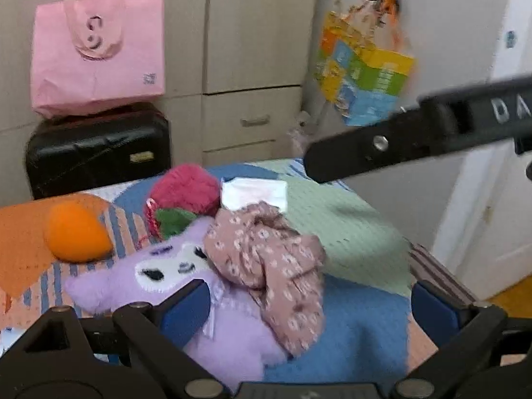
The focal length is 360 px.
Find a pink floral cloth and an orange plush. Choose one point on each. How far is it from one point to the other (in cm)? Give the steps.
Pink floral cloth: pixel (253, 247), depth ≈ 18.1 cm
Orange plush: pixel (74, 234), depth ≈ 20.0 cm
Gap in the image plane ≈ 12.6 cm
Depth gap = 20.0 − 18.1 = 1.9 cm
Total distance = √(gap in the image plane² + depth gap²) = √(12.6² + 1.9²) = 12.7 cm
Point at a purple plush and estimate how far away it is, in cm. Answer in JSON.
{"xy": [243, 345], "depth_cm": 15.5}
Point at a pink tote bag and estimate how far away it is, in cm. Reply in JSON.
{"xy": [98, 49], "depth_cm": 65.0}
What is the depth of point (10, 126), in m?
0.683
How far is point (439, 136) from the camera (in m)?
0.099
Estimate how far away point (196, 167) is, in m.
0.238
